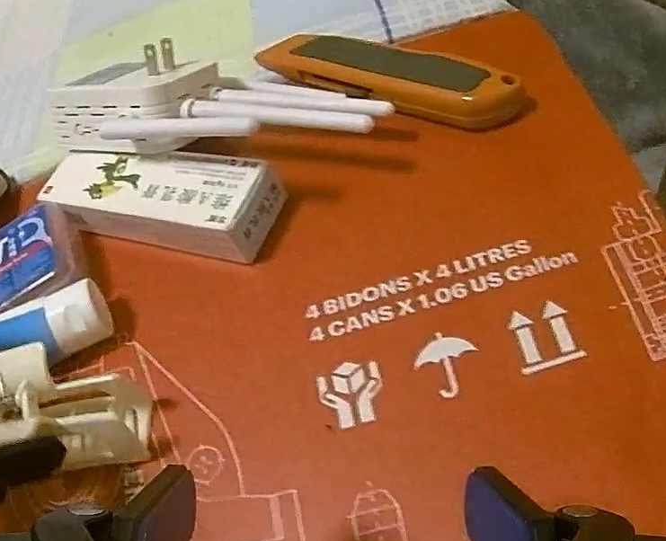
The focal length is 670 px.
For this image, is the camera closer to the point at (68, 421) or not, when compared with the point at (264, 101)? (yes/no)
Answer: yes
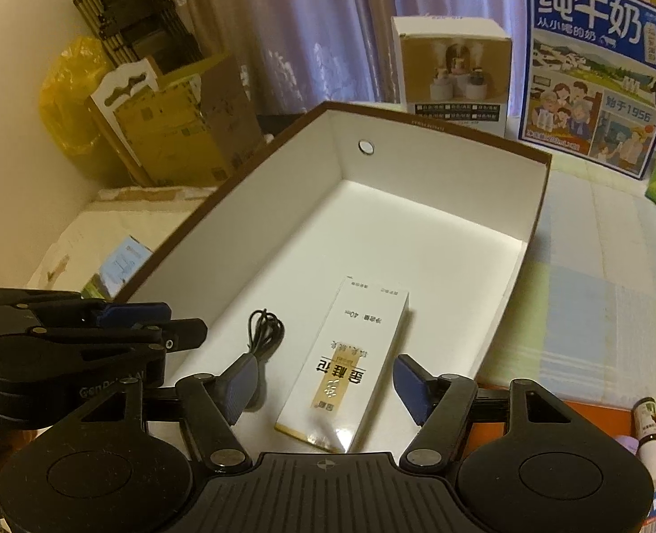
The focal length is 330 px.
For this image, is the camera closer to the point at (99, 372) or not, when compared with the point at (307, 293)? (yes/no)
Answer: yes
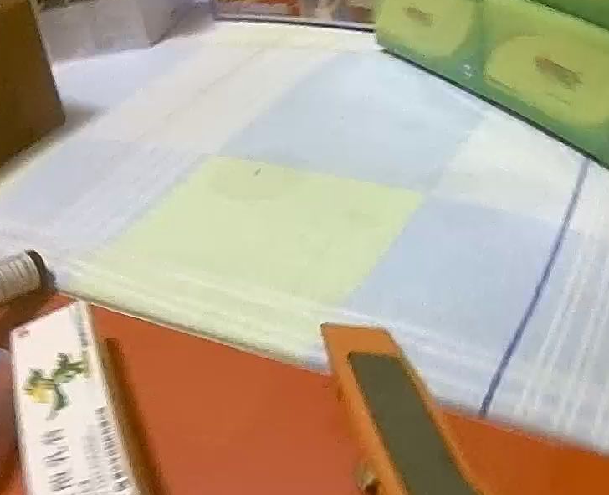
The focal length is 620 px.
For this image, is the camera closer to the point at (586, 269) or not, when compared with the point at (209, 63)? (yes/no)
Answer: yes
